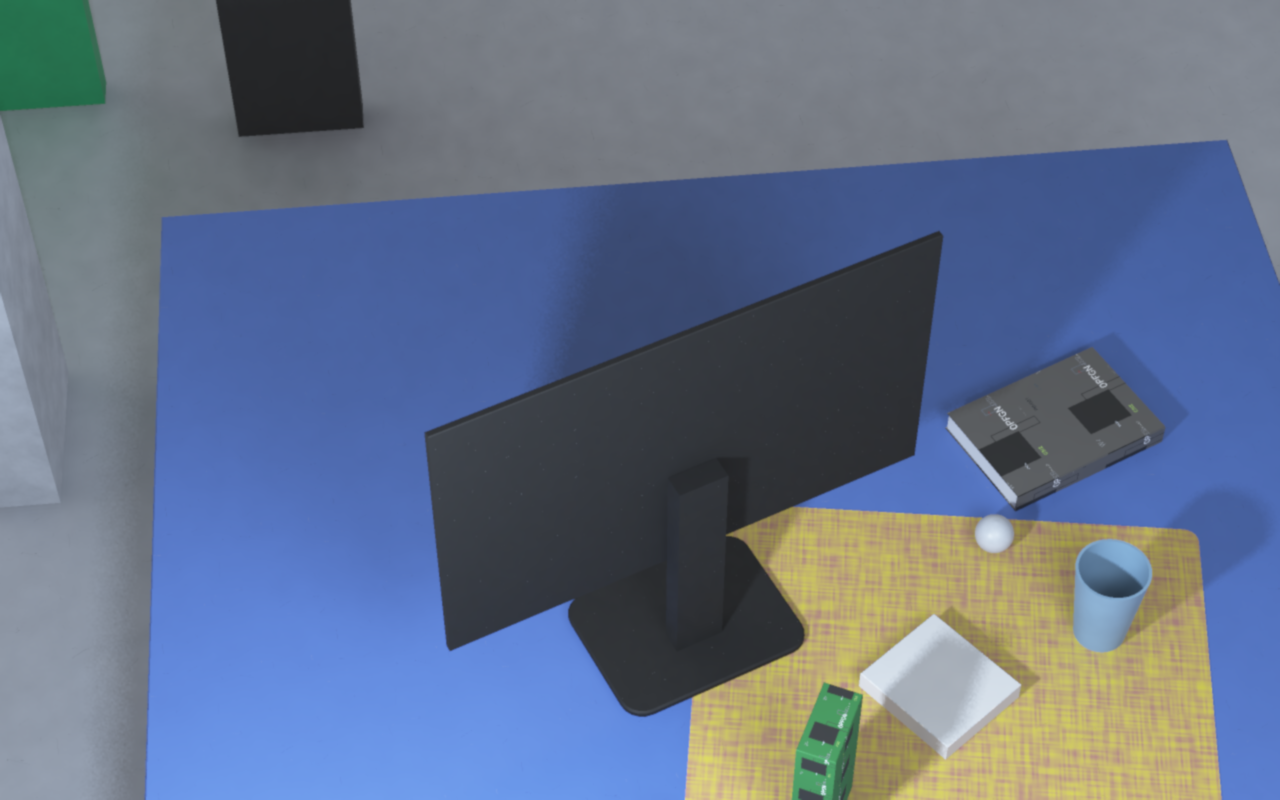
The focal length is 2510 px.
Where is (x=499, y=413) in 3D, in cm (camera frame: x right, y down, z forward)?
(-12.8, 1.2, 229.6)

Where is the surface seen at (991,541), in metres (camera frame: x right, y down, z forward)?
(0.386, 0.155, 2.757)

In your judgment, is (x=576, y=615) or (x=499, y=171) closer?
(x=576, y=615)

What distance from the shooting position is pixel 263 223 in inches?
122.72

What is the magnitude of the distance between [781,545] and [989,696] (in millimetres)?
302

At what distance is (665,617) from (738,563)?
109mm

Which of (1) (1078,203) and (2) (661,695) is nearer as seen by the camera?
(2) (661,695)

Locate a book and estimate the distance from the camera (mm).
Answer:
(1054, 428), 2867 mm

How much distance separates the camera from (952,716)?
2.617 m

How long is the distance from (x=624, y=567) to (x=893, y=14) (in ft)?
7.210

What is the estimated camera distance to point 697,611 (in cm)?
265.1

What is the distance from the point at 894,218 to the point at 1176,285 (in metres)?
0.354

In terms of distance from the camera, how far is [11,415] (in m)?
3.648

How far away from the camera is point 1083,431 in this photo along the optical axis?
2.864 m

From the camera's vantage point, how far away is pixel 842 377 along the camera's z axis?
8.276 feet

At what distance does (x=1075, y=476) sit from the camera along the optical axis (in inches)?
111.79

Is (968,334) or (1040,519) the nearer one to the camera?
(1040,519)

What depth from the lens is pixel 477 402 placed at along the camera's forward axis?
115.30 inches

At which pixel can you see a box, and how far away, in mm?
[828,746], 2420 mm
